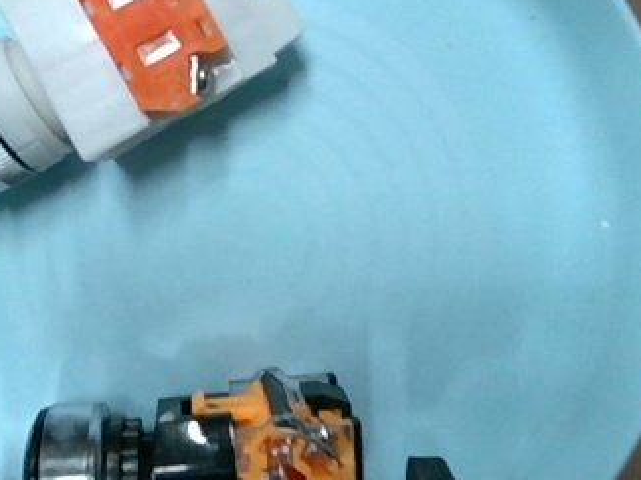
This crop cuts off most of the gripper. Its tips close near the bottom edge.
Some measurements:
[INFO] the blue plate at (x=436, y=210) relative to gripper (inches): right 2.1, up 2.2 and forward 0.3
